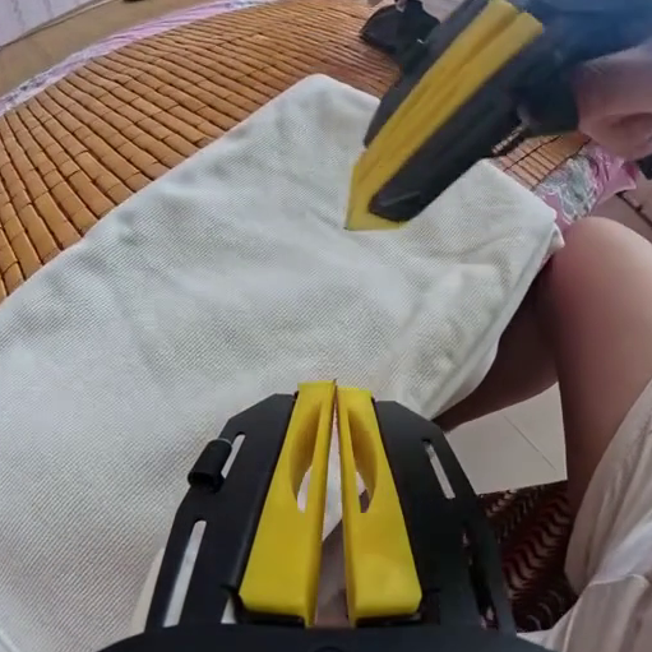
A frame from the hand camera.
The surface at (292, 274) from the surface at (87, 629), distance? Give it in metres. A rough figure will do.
0.33 metres
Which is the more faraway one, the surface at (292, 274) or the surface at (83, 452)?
the surface at (292, 274)
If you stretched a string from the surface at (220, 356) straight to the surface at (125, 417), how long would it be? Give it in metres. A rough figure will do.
0.08 metres
